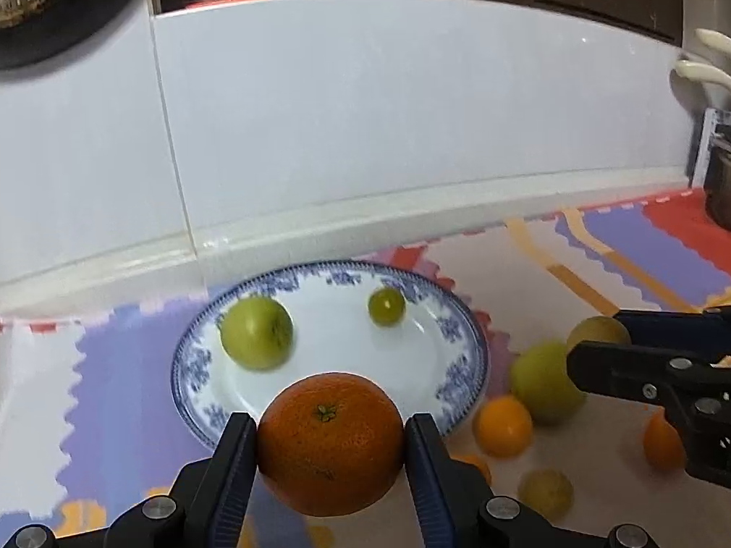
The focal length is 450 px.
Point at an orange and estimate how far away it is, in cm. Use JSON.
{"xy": [330, 443], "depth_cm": 10.1}
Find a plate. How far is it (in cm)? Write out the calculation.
Location: (451, 320)
Edge pixels: (173, 358), (485, 343)
Size in the image = sqrt((485 - 173)^2 + (358 - 343)^2) = 312 px
Physical size ≈ 22.1 cm
Depth = focal length * physical size / size in the image = 450 * 22.1 / 312 = 31.9 cm
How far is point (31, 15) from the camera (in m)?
0.197
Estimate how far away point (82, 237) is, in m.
0.335
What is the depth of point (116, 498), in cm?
22.4
